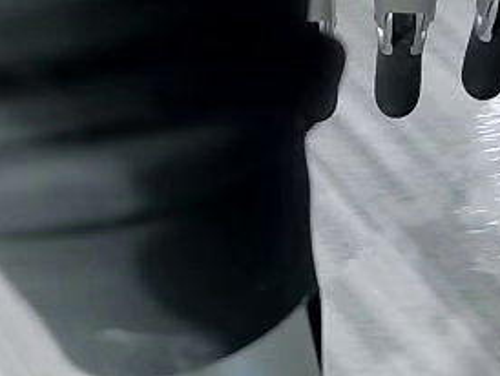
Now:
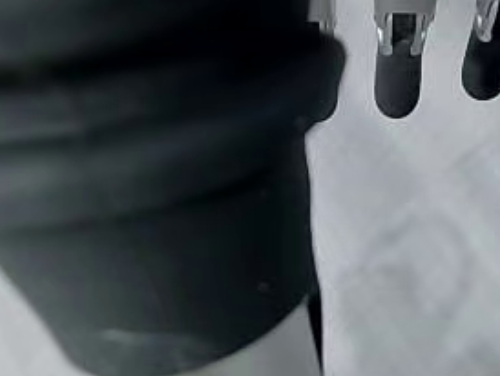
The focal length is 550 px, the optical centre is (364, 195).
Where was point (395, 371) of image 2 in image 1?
out of view
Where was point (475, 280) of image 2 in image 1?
out of view
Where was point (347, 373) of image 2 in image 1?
out of view
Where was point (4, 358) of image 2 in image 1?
out of view
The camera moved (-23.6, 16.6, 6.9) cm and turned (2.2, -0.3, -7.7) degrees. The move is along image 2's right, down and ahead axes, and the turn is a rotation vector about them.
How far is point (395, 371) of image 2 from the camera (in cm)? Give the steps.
Same point in image 1: out of view, so can't triangulate
Estimated depth ≈ 56.0 cm
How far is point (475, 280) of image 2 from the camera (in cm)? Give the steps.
Same point in image 1: out of view, so can't triangulate
Estimated depth ≈ 54.3 cm
